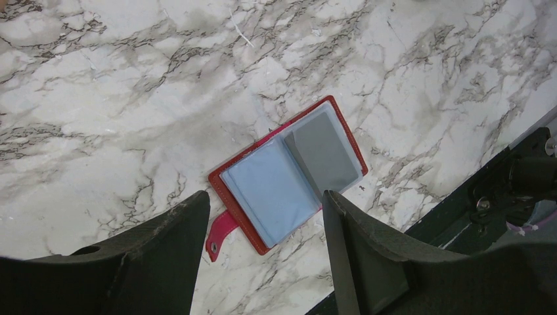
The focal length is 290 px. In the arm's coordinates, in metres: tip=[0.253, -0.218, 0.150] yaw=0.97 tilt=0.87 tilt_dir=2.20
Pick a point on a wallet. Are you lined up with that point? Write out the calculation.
Wallet: at (302, 161)
Where the gripper would land if lowered vertically: (221, 173)
Error right in the picture ≈ 0.083 m
Error up in the picture ≈ 0.010 m
Picture right, in the arm's axes = (cos(yaw), sin(yaw)) = (cos(0.97), sin(0.97)) = (0.565, 0.825)
Picture up, in the arm's axes = (-sin(yaw), cos(yaw)) = (-0.825, 0.565)
Move = error right × picture right + error up × picture up = 0.083 × (0.565, 0.825) + 0.010 × (-0.825, 0.565) = (0.039, 0.074) m
New position = tip + move = (0.253, -0.218) + (0.039, 0.074) = (0.292, -0.144) m
Distance to move = √(0.039² + 0.074²) = 0.084 m
Lined up (within 0.02 m)? 0.084 ≥ 0.02, so no
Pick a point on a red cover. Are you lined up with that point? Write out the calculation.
Red cover: at (223, 226)
Where the gripper would land if lowered vertically: (221, 173)
Error right in the picture ≈ 0.003 m
Error up in the picture ≈ -0.052 m
Picture right, in the arm's axes = (cos(yaw), sin(yaw)) = (cos(0.97), sin(0.97)) = (0.565, 0.825)
Picture up, in the arm's axes = (-sin(yaw), cos(yaw)) = (-0.825, 0.565)
Move = error right × picture right + error up × picture up = 0.003 × (0.565, 0.825) + (-0.052) × (-0.825, 0.565) = (0.045, -0.027) m
New position = tip + move = (0.253, -0.218) + (0.045, -0.027) = (0.298, -0.245) m
Distance to move = √(0.045² + (-0.027)²) = 0.052 m
Lined up (within 0.02 m)? 0.052 ≥ 0.02, so no
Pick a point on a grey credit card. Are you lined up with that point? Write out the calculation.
Grey credit card: at (314, 144)
Where the gripper would land if lowered vertically: (221, 173)
Error right in the picture ≈ 0.095 m
Error up in the picture ≈ 0.028 m
Picture right, in the arm's axes = (cos(yaw), sin(yaw)) = (cos(0.97), sin(0.97)) = (0.565, 0.825)
Picture up, in the arm's axes = (-sin(yaw), cos(yaw)) = (-0.825, 0.565)
Move = error right × picture right + error up × picture up = 0.095 × (0.565, 0.825) + 0.028 × (-0.825, 0.565) = (0.031, 0.094) m
New position = tip + move = (0.253, -0.218) + (0.031, 0.094) = (0.284, -0.124) m
Distance to move = √(0.031² + 0.094²) = 0.099 m
Lined up (within 0.02 m)? 0.099 ≥ 0.02, so no
